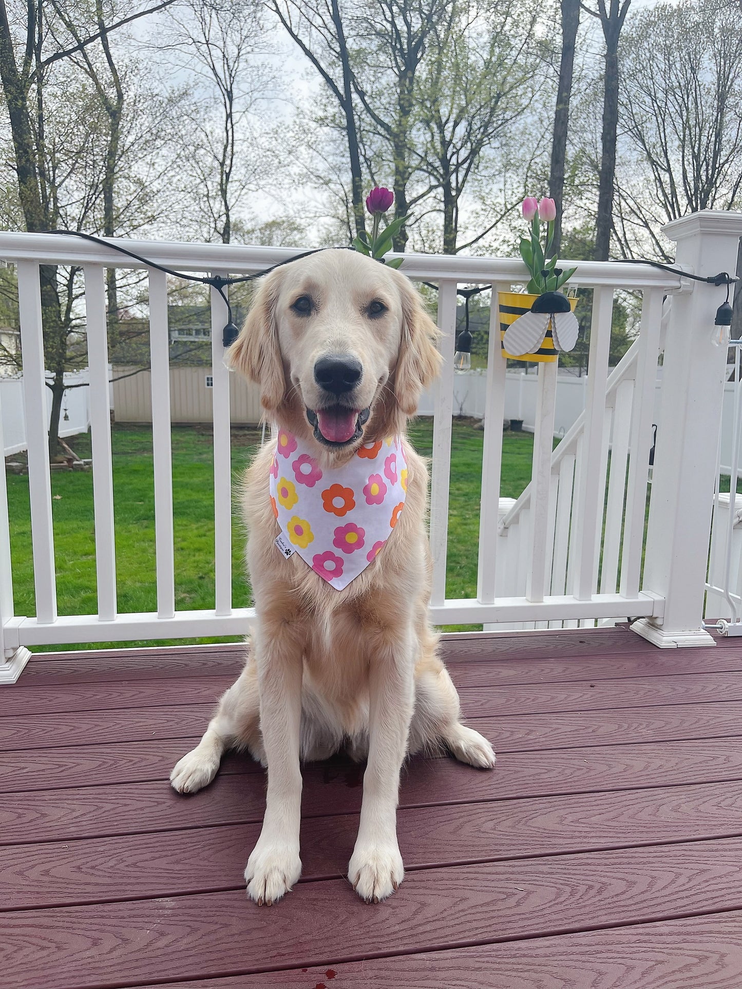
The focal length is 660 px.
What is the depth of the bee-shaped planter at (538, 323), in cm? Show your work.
Opposite edges: (500, 326), (578, 326)
True size ~ 24.3 cm
Size in the image = 578 - 500 = 78 px
Depth = focal length * true size / size in the image = 660 * 24.3 / 78 = 205.6 cm
